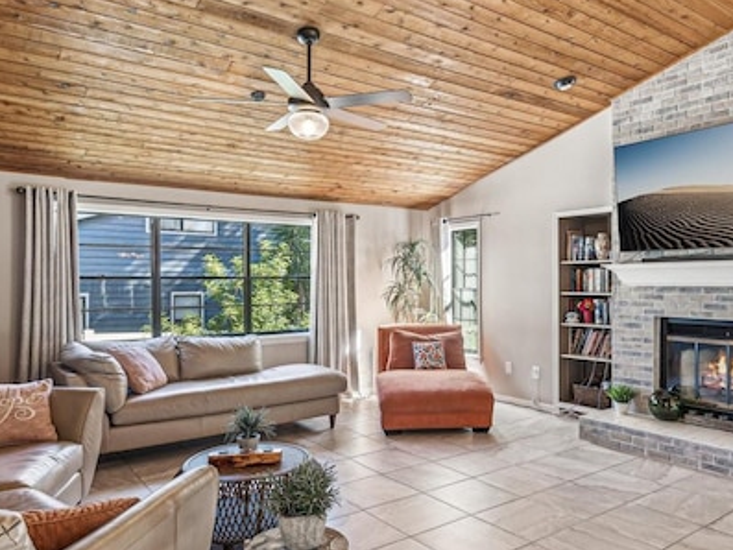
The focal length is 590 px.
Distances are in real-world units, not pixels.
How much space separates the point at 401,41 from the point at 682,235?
267 cm

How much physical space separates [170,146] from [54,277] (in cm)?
148

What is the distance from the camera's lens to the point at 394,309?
7178 millimetres

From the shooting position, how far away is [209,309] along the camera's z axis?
22.6 ft

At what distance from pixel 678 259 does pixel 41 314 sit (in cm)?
527

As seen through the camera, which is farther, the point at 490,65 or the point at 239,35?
the point at 490,65

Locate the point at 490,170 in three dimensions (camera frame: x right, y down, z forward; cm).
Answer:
(139, -115, 651)

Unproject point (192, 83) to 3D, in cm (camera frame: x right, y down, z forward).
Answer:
(-118, -131, 423)

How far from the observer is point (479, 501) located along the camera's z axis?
3.64 meters

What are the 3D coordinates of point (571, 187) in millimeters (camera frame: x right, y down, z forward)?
(2037, -863, 5745)

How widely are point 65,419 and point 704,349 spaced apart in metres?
4.64

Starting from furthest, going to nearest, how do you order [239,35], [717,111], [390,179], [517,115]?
[390,179]
[517,115]
[717,111]
[239,35]

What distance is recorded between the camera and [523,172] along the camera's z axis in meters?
6.22

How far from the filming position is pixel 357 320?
7.04m

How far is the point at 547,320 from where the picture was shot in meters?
5.97

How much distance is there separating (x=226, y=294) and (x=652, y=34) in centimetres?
495

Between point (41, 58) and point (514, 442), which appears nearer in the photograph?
point (41, 58)

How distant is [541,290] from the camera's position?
6.01 m

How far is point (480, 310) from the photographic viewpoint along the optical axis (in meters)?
6.70

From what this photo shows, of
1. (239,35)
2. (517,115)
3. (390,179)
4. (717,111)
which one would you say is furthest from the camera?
(390,179)

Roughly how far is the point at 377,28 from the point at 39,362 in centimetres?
381

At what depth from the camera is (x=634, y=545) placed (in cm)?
296

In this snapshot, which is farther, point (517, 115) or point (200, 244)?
point (200, 244)
